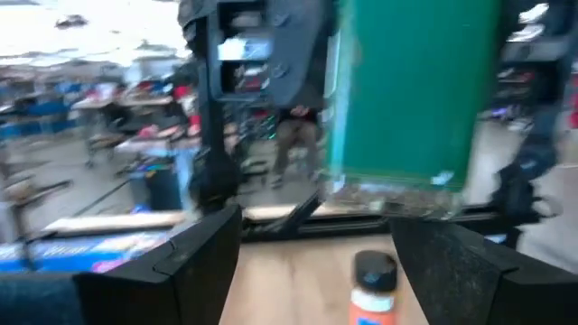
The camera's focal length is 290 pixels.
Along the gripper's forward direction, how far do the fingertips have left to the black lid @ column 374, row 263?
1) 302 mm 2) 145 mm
2
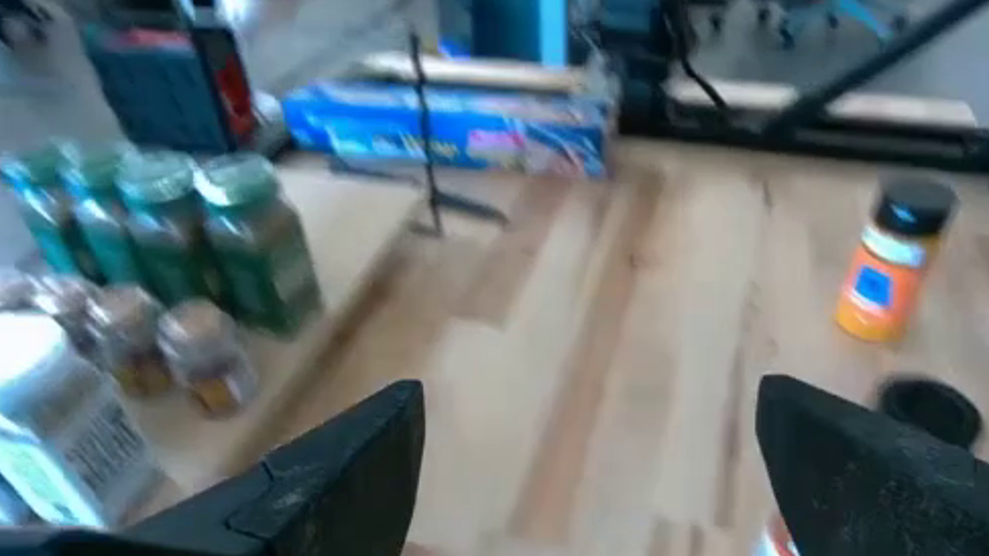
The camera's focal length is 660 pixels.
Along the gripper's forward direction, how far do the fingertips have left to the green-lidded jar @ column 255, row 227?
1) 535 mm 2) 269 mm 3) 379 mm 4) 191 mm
2
